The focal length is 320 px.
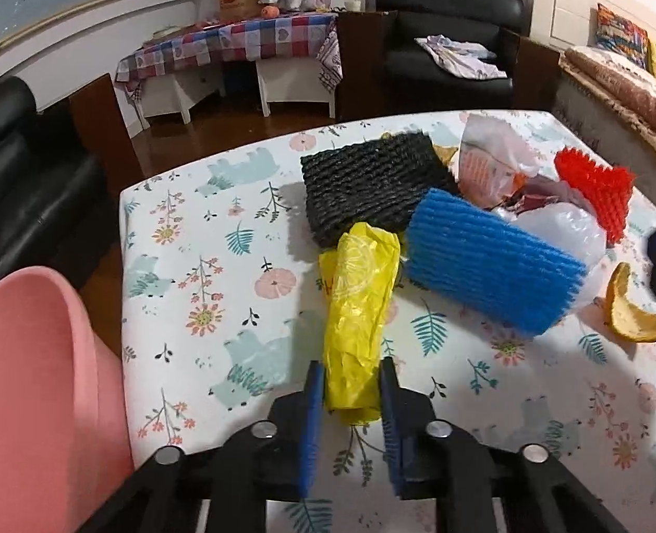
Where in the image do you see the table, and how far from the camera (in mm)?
(204, 277), 186 mm

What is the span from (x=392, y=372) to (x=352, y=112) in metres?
1.453

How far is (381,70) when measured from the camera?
1.137 meters

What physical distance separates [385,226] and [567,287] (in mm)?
104

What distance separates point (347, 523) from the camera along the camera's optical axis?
9.8 cm

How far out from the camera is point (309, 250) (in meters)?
0.197

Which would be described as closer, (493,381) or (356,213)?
(493,381)

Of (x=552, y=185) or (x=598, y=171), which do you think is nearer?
(x=598, y=171)

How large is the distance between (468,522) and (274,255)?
0.174m

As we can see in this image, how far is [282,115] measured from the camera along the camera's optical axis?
1.541 meters

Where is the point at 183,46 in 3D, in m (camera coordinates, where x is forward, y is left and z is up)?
(1.233, 0.753, 1.127)

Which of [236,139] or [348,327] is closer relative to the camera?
[348,327]

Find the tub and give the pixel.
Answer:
(21, 402)

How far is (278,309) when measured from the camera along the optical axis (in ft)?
0.559

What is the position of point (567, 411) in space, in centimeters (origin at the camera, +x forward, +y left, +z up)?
(11.6, -12.0, -7.2)

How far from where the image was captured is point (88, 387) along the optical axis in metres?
0.103

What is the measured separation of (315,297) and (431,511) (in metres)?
0.123

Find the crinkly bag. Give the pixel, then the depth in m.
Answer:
(357, 308), 0.133 m

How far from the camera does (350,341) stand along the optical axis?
124 mm

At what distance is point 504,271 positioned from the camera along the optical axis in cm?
13.7
